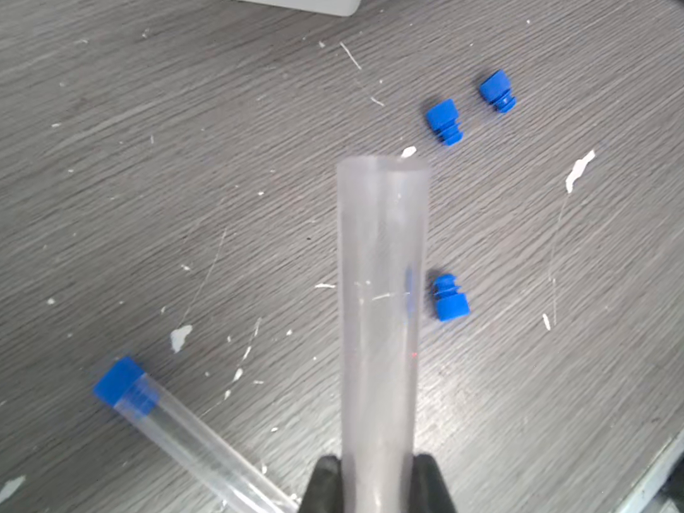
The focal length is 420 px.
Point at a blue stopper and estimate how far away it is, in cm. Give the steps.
Position in the image: (119, 386)
Endpoints: (108, 371), (149, 412)
Size in the image = sqrt((149 - 108)^2 + (412 - 371)^2) = 58 px
Physical size ≈ 2.2 cm
Distance = focal length * physical size / size in the image = 420 * 2.2 / 58 = 15.9 cm
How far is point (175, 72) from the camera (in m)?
0.198
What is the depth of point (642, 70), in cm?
30.1
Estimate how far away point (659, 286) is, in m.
0.269
